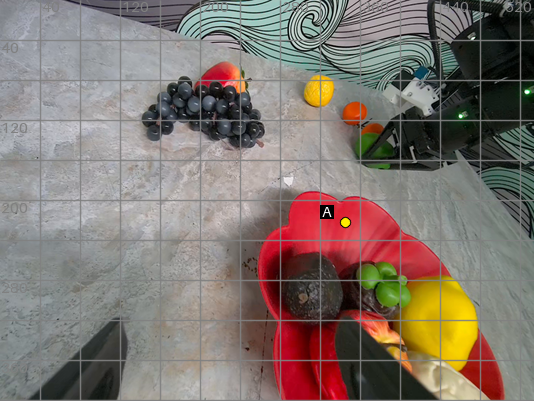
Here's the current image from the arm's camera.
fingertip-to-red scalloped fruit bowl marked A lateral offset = Right 143 mm
